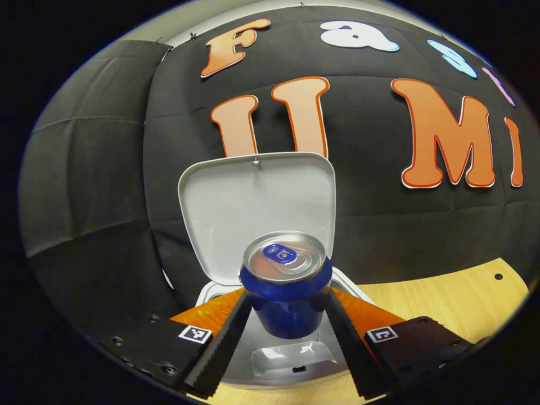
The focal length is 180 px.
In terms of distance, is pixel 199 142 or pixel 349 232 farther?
pixel 199 142

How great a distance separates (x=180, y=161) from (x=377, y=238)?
69.5 centimetres

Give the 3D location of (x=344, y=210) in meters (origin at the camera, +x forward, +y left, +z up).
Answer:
(0.444, -0.195, -0.024)

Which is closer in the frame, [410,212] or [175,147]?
[410,212]

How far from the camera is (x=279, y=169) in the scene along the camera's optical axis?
0.244 metres

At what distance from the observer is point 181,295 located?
64.8 cm

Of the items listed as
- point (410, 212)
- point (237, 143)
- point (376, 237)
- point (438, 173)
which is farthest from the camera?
point (237, 143)

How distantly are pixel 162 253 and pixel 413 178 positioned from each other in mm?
896

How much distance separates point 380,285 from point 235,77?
1.000m

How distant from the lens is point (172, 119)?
0.547 m

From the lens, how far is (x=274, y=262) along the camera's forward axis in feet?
0.349

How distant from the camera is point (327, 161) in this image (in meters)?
0.245

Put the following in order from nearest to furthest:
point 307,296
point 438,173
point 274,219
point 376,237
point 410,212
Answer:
point 307,296, point 274,219, point 438,173, point 410,212, point 376,237

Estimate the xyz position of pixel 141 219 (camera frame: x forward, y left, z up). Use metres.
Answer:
(0.557, 0.493, -0.070)

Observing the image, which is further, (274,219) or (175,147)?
(175,147)

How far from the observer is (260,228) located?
266mm

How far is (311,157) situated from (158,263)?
716 millimetres

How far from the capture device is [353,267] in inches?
19.90

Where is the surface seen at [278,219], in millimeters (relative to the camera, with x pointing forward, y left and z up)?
(266, -12, -28)

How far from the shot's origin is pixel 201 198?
239 mm

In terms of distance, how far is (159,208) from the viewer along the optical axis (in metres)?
0.594

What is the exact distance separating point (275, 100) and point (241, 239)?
42.1 cm

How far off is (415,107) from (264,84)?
0.424m
